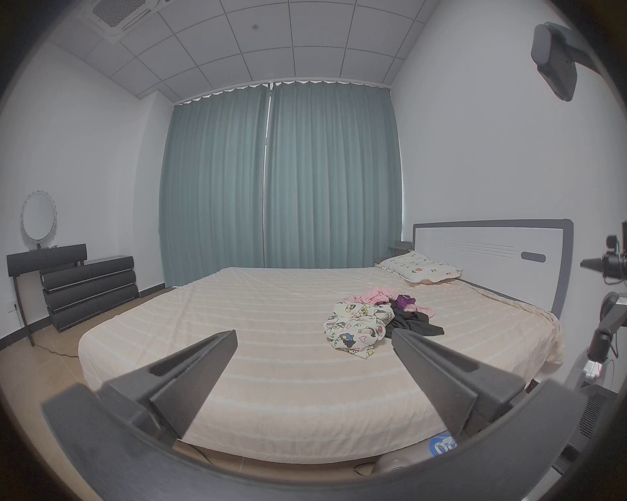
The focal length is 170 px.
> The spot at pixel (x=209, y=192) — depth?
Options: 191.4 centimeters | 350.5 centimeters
191.4 centimeters
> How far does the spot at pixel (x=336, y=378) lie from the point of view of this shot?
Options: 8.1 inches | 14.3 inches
14.3 inches
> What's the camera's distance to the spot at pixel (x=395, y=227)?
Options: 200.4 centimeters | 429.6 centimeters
200.4 centimeters
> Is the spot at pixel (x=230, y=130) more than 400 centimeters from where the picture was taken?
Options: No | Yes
No
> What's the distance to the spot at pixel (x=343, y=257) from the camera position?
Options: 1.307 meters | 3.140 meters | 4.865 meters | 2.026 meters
2.026 meters
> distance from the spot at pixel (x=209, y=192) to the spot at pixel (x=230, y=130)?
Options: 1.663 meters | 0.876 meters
0.876 meters
